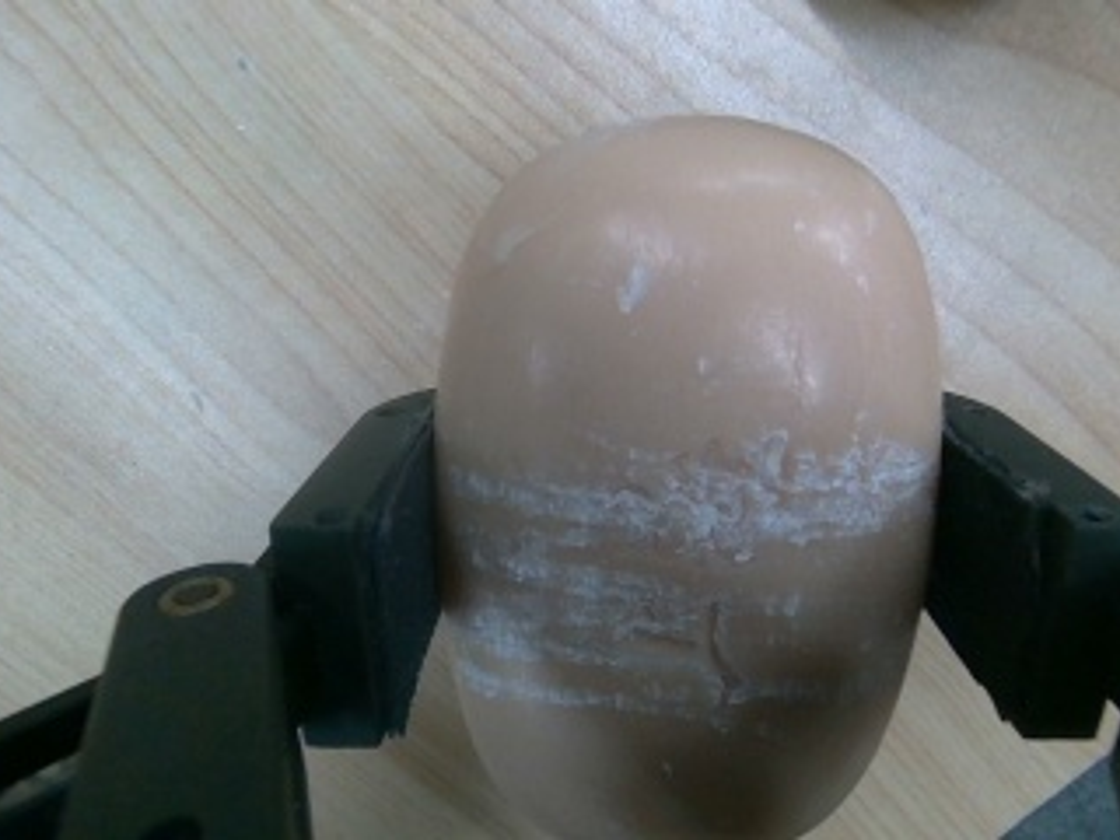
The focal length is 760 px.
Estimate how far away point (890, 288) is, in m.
0.076
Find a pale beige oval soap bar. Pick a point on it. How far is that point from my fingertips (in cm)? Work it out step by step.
Where the fingertips would meet: pixel (692, 463), depth ~ 11.2 cm
Pale beige oval soap bar: pixel (691, 393), depth ~ 7.2 cm
Forward = object depth - fingertip depth = 7.2 - 11.2 = -4.0 cm
Right of the fingertips ~ -0.3 cm
Down from the fingertips ~ -0.9 cm
Straight-line distance = sqrt(forward**2 + right**2 + down**2) = sqrt((-4.0)**2 + (-0.3)**2 + (-0.9)**2) = 4.1 cm
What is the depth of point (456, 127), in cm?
11.5
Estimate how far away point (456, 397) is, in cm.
8.1
